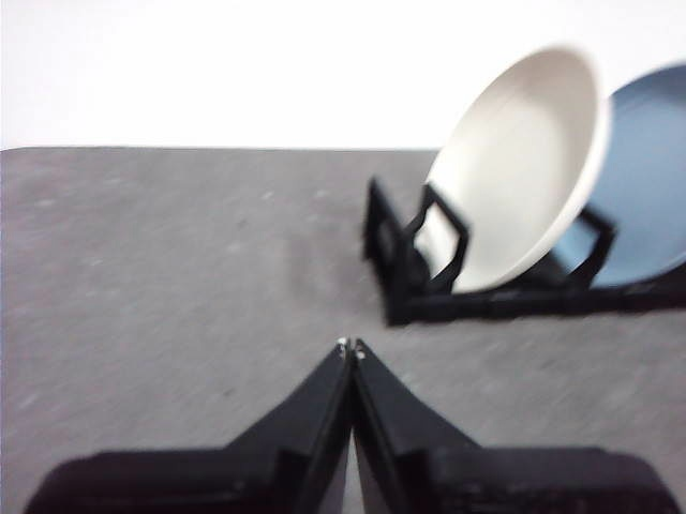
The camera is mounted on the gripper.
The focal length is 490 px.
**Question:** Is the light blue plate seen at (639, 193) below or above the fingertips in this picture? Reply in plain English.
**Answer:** In the picture, the light blue plate seen at (639, 193) is above the fingertips.

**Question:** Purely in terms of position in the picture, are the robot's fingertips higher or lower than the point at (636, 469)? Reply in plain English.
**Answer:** In the picture, the robot's fingertips appear higher than the point at (636, 469).

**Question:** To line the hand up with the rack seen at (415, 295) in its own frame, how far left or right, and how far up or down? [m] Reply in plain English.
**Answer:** Shift 0.050 meters right and 0.090 meters down.

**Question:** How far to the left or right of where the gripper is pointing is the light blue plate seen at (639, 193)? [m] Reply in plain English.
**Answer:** Looks like 0.246 meters right.

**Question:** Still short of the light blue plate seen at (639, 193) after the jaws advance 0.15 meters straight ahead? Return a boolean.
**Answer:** true

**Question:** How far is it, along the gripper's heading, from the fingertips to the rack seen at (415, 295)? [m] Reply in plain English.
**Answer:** I'd say 0.233 meters.

